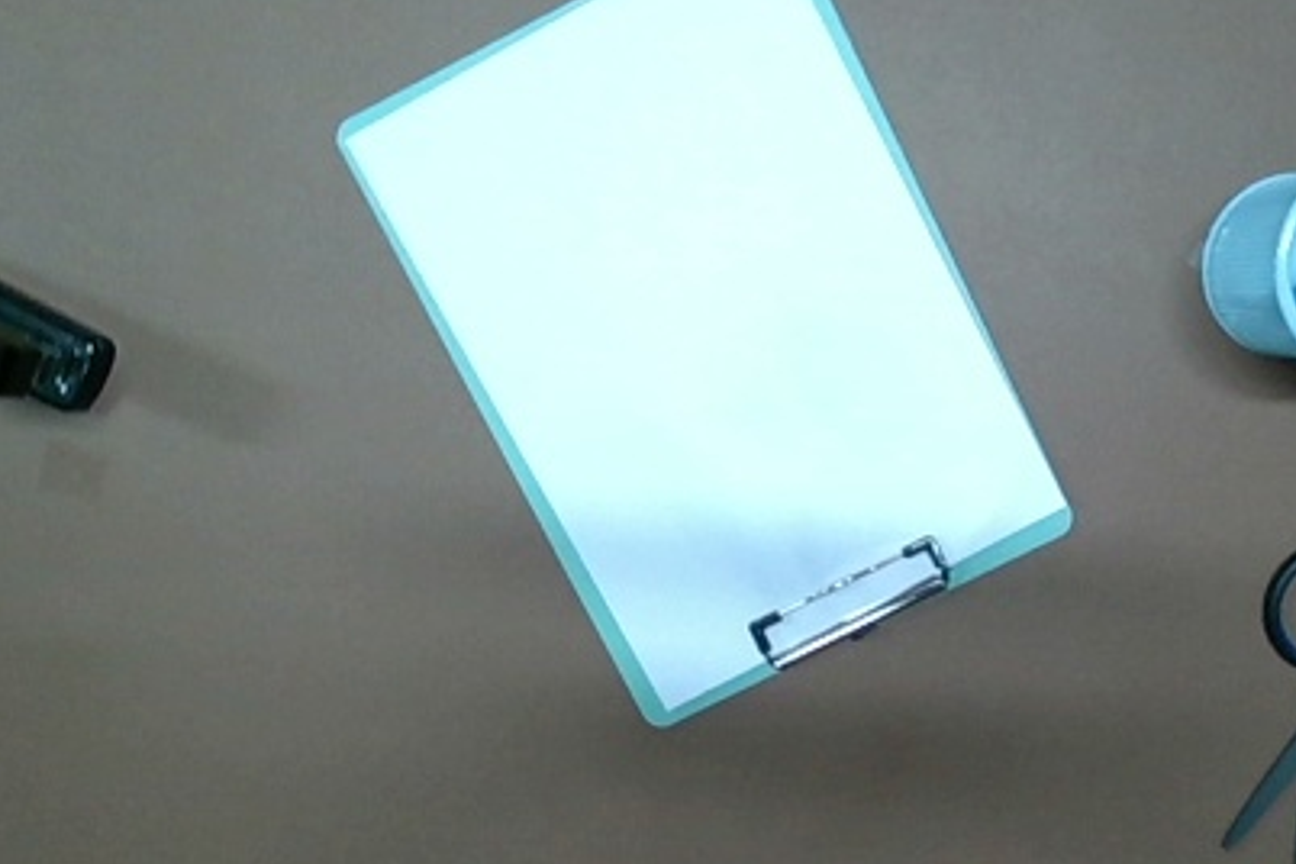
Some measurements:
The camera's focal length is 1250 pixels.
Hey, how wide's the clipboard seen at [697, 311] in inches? Approximately 8.7 in
